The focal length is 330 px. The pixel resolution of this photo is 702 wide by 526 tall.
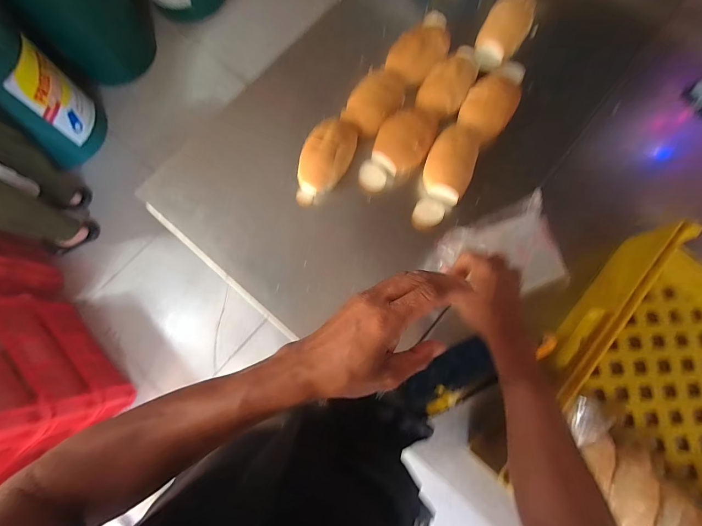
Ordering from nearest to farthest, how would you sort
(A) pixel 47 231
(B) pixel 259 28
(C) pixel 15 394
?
(C) pixel 15 394
(A) pixel 47 231
(B) pixel 259 28

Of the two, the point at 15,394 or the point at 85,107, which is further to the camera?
the point at 85,107

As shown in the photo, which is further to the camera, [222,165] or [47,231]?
[47,231]

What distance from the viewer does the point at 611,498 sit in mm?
446

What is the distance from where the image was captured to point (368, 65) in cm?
71.6

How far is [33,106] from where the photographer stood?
1.162m

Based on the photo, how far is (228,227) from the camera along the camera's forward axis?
636 millimetres

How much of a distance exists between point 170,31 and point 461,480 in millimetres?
2088

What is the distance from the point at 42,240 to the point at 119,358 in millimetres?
518

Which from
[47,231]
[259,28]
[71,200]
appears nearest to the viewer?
[47,231]

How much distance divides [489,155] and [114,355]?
1.507 meters

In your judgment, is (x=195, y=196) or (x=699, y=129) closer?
(x=195, y=196)

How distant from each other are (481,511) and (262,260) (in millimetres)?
545

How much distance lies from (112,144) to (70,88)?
0.767 feet

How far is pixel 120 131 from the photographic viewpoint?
1448 mm

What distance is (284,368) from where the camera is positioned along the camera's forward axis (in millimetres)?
267

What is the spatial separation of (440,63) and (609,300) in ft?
1.724

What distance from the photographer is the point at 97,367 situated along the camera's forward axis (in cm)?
114.5

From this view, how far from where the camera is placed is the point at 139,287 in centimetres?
136.0

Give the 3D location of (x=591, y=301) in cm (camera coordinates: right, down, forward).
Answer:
(40.8, 6.5, 55.8)

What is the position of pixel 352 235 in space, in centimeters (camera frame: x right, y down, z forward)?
(0.3, -5.4, 63.7)

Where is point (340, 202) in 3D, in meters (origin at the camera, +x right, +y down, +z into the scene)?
(-0.020, -0.118, 0.639)

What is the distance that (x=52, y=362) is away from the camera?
3.456ft
